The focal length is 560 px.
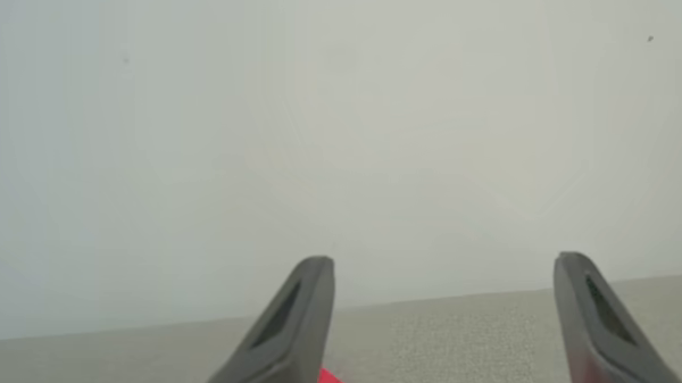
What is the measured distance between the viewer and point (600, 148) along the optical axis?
1.922 feet

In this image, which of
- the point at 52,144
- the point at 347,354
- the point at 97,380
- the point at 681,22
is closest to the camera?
the point at 347,354

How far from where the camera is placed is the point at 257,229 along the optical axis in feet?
2.308

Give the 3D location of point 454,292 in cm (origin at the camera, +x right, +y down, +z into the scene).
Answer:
(13.7, 12.3, 66.2)

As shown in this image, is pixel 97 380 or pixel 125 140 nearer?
pixel 97 380

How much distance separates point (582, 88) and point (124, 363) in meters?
0.514

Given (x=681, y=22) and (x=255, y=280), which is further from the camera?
(x=255, y=280)

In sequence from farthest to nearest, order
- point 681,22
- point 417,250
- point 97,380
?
point 417,250, point 681,22, point 97,380

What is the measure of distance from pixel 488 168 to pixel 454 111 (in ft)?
0.243

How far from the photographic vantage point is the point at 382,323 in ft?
1.525

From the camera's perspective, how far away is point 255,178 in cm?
69.0

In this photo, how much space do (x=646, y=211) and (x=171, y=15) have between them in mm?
571

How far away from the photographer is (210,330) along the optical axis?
0.526 metres

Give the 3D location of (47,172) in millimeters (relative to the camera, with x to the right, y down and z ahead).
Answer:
(-341, -19, 750)

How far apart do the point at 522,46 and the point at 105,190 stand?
1.691ft

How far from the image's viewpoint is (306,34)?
64.2cm

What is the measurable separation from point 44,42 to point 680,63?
2.295 feet

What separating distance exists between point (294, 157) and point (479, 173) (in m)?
0.212

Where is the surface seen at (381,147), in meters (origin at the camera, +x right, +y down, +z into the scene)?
(0.048, -0.051, 0.647)

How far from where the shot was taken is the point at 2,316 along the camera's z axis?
815mm

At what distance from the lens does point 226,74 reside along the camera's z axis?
67.2 centimetres

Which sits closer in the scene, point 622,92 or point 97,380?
point 97,380

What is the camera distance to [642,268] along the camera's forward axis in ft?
1.966
